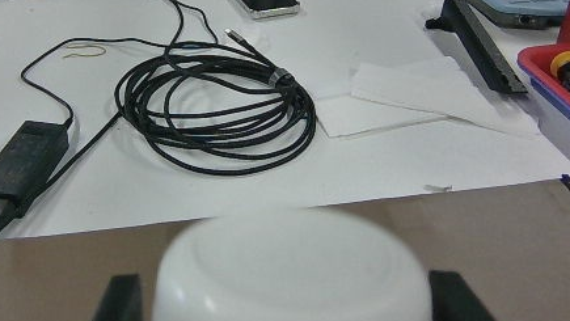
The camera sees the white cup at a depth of 14 cm.
